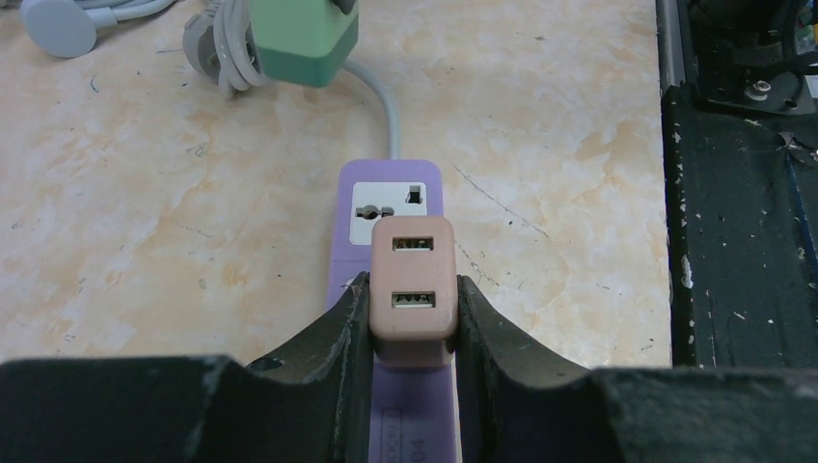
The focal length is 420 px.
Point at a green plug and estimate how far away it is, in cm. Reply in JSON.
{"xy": [305, 29], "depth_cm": 13.3}
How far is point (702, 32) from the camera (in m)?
0.30
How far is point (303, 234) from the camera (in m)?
0.21
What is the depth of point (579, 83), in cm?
28.1
